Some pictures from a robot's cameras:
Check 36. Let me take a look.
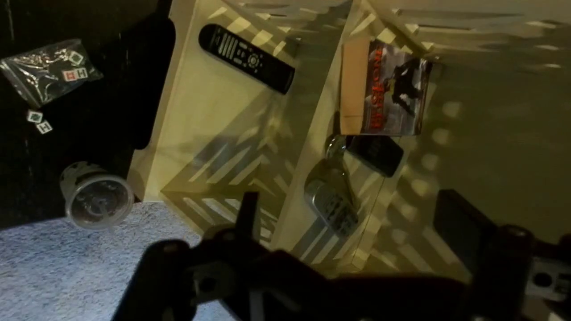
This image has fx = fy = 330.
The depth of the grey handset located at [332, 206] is 44cm.
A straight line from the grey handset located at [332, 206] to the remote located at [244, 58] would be 35cm long.
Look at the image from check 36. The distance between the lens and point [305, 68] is 70cm.
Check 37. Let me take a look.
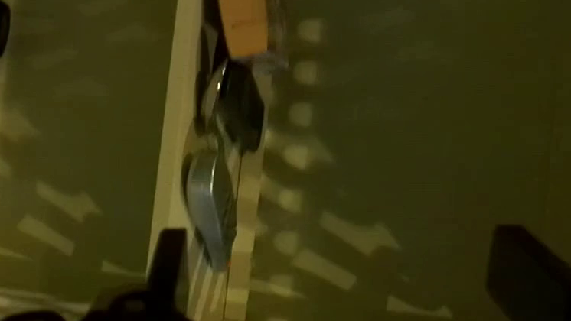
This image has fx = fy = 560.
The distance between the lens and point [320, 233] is 57cm.
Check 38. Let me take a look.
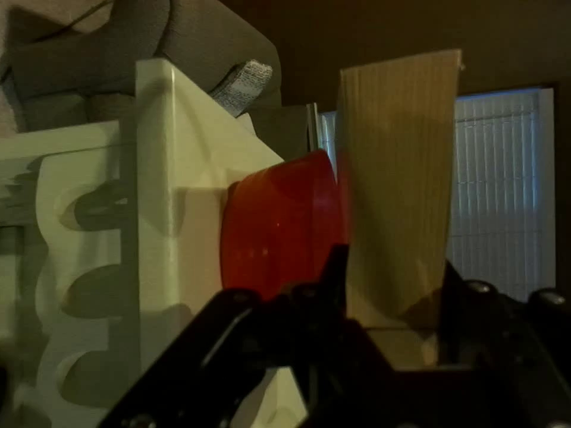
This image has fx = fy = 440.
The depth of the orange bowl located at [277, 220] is 20cm.
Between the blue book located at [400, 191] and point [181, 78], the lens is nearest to the blue book located at [400, 191].
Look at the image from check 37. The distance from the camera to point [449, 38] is 57cm.
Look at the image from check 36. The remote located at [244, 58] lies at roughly 62cm from the camera.
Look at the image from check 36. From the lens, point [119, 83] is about 58cm away.
